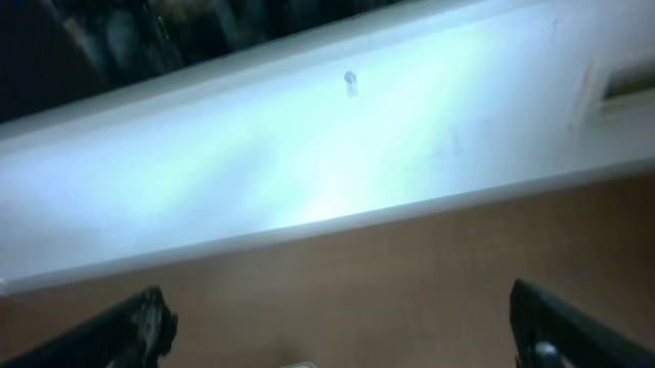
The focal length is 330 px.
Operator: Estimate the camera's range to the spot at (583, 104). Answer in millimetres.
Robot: About 528 millimetres.
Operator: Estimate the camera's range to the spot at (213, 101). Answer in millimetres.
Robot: About 512 millimetres.
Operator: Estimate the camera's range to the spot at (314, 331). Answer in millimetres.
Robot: About 595 millimetres.
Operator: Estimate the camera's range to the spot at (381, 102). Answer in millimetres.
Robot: About 519 millimetres.
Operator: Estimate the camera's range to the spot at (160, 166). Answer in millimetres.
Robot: About 615 millimetres.
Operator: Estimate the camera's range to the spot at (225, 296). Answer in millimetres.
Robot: About 689 millimetres.
